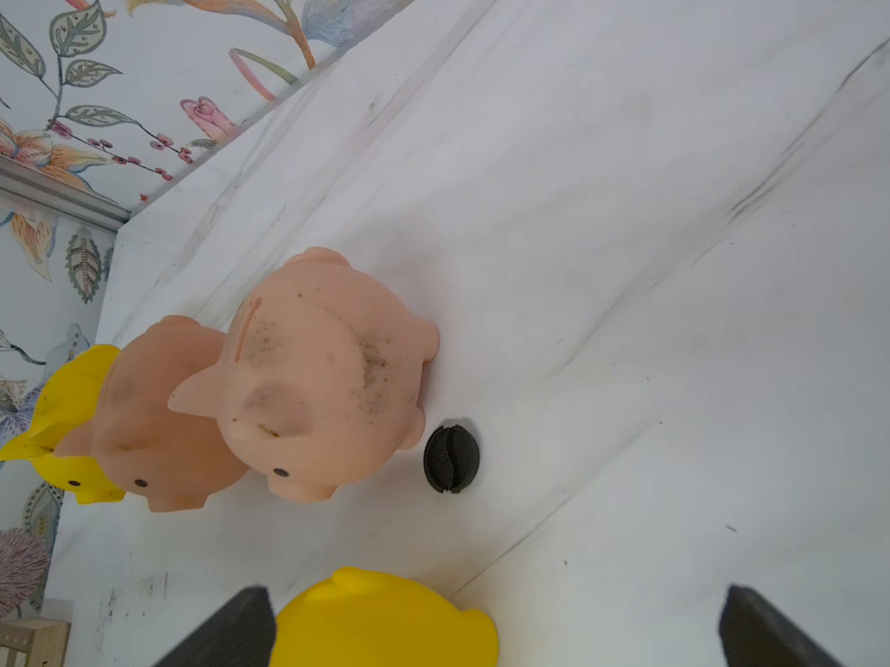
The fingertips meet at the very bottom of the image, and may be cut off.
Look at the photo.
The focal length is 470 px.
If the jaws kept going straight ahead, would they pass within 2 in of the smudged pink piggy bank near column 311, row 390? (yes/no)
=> no
